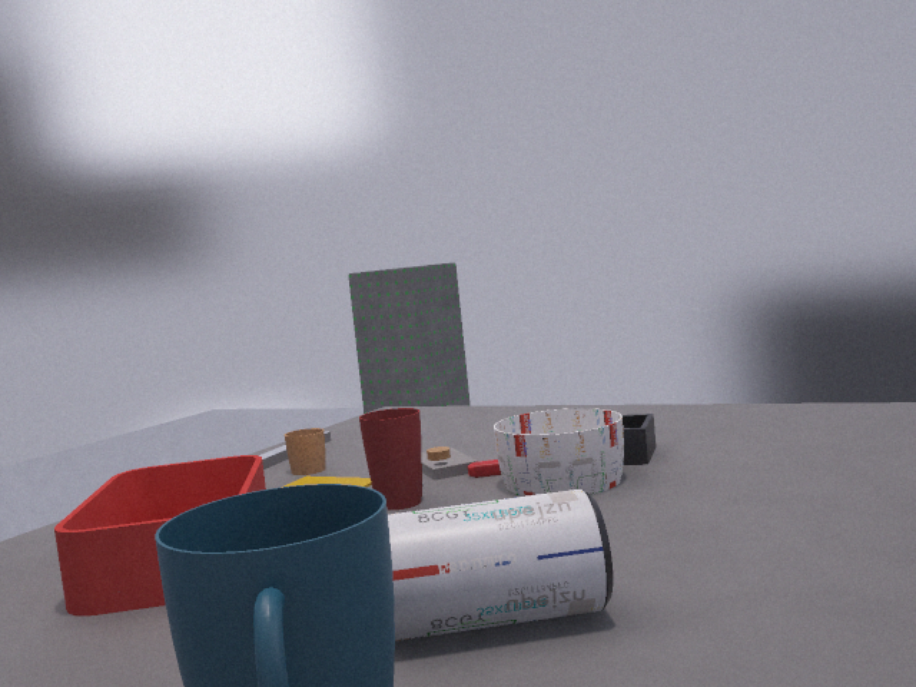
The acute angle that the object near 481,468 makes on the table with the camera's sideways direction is 6°.
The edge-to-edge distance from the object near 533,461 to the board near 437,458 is 4.6 cm.
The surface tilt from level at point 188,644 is 87°.
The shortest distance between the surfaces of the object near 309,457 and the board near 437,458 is 8.8 cm.
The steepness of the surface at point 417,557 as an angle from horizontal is 56°.
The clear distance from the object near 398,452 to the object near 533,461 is 6.2 cm.
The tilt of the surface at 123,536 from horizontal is 90°.
